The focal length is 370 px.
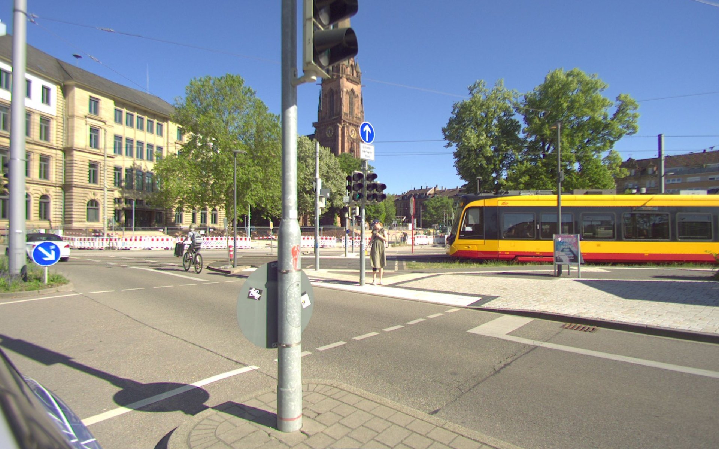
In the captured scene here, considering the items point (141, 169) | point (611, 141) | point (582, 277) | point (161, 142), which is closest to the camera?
point (582, 277)

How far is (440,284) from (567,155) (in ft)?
123

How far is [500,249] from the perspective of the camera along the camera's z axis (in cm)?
1765

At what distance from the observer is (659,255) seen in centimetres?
1687

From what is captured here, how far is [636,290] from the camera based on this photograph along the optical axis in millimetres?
8939

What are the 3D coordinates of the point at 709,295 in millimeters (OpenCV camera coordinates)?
(7990, 1588, 8396)

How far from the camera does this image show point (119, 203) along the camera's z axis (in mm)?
53033

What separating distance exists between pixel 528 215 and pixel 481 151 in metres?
36.3

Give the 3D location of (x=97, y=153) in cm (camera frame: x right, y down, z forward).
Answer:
(-3364, -885, 4893)

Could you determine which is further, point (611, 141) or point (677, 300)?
point (611, 141)

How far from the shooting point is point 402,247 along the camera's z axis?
125 ft

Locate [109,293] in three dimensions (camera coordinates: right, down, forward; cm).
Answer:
(-589, 164, 901)

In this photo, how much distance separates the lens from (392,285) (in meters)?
10.7

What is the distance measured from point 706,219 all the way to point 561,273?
13.7 metres

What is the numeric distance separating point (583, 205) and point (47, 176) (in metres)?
55.4

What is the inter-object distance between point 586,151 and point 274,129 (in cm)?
4678

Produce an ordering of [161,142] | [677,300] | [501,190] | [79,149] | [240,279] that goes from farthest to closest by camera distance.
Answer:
1. [161,142]
2. [79,149]
3. [501,190]
4. [240,279]
5. [677,300]

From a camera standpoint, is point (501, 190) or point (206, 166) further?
point (206, 166)

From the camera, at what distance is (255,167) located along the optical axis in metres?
46.2

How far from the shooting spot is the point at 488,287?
981 cm

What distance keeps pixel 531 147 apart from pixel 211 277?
4663cm

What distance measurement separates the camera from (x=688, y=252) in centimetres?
1669

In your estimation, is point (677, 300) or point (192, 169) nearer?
point (677, 300)
